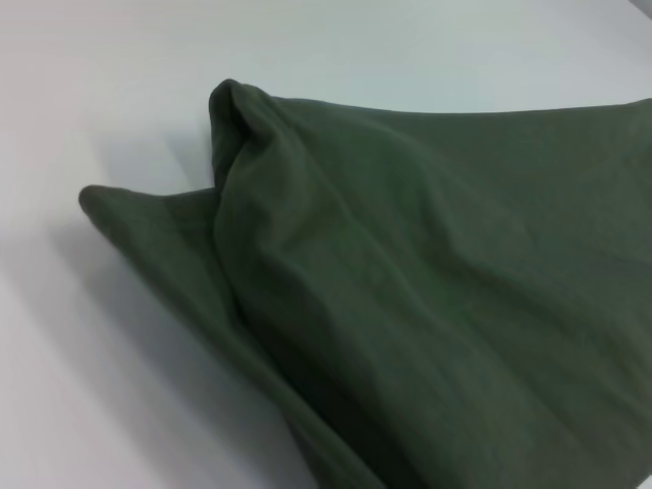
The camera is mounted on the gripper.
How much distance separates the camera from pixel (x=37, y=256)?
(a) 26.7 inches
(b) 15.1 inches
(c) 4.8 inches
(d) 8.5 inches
d
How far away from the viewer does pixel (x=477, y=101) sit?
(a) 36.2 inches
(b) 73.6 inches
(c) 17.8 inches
c
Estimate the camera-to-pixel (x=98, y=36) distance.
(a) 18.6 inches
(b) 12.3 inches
b
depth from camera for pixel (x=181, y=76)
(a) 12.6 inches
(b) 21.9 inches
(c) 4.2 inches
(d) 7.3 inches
a
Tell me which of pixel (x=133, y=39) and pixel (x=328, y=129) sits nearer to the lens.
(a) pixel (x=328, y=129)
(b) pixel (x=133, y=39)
a
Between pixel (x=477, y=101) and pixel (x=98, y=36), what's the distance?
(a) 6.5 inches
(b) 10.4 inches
b
